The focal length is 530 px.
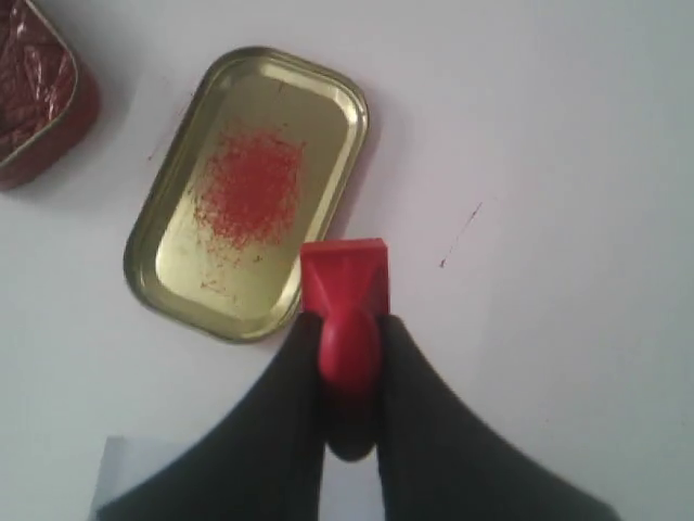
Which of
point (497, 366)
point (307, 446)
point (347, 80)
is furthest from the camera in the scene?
point (347, 80)

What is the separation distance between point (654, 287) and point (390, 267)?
11.8 cm

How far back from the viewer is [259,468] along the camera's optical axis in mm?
69

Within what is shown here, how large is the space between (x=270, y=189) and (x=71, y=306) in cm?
11.3

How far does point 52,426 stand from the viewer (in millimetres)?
252

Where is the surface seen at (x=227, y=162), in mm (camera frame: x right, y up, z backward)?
(-60, 37, -271)

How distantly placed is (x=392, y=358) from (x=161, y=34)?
0.263 metres

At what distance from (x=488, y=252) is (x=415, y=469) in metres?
0.197

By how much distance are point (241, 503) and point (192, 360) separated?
20.4 cm

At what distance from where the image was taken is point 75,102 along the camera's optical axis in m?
0.274

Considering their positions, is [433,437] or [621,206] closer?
[433,437]

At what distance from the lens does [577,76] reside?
0.271 metres

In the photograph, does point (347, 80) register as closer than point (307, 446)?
No

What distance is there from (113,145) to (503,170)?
0.202 m

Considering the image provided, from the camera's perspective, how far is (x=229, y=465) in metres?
0.071

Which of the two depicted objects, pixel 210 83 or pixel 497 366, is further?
pixel 210 83

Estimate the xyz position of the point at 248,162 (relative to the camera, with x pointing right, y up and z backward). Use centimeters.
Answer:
(-4.9, 3.7, -27.1)

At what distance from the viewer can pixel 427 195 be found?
0.861 feet

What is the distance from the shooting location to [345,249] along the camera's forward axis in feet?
0.393

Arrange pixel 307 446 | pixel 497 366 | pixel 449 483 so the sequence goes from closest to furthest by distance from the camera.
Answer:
pixel 449 483 → pixel 307 446 → pixel 497 366

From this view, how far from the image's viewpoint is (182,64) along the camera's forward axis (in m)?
0.292

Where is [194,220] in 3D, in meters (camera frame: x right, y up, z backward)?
(-0.075, 0.007, -0.266)

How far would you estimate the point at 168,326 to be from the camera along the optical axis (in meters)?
0.259
